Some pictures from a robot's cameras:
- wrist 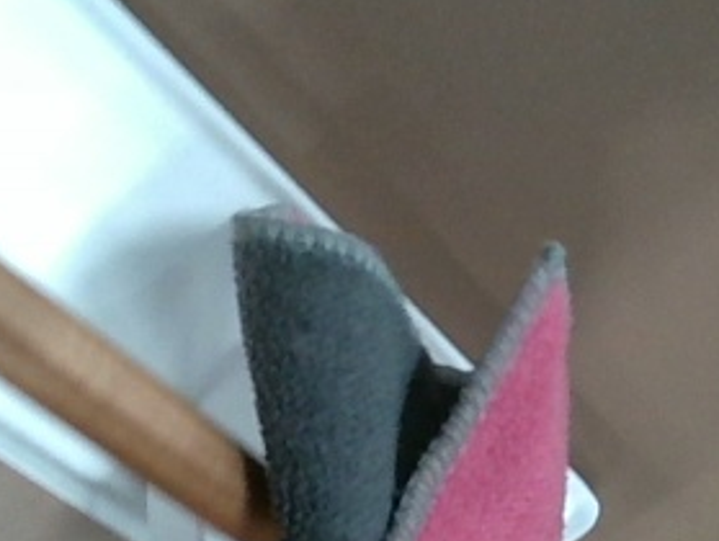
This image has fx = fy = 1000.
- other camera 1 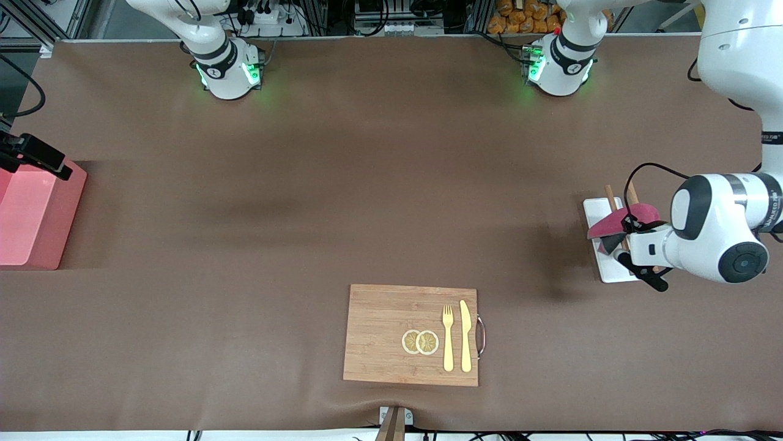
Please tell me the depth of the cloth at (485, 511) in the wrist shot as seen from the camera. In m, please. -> 0.166 metres
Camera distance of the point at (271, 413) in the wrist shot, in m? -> 0.151 metres
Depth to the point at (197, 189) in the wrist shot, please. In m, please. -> 0.242 metres
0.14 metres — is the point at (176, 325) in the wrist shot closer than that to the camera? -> no
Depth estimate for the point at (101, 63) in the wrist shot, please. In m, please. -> 0.225 metres
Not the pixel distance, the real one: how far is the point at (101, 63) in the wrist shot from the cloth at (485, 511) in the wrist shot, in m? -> 0.130 metres
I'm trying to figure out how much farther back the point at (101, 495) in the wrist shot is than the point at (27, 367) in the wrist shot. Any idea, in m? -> 0.136 metres
